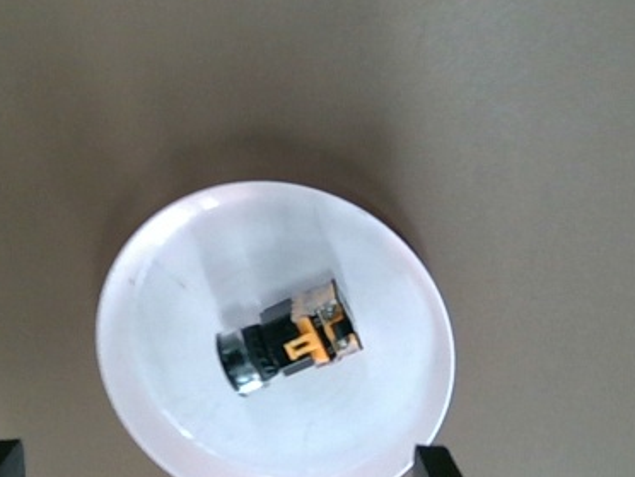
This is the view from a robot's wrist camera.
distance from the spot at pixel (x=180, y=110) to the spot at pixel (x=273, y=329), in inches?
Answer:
4.6 inches
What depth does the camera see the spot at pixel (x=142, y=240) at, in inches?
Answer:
13.1 inches
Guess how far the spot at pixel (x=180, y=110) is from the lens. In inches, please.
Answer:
12.8 inches
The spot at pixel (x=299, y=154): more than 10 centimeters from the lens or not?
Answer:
Yes
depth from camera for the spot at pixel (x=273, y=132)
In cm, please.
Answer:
32.5 centimeters
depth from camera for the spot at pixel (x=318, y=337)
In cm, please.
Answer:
31.3 centimeters
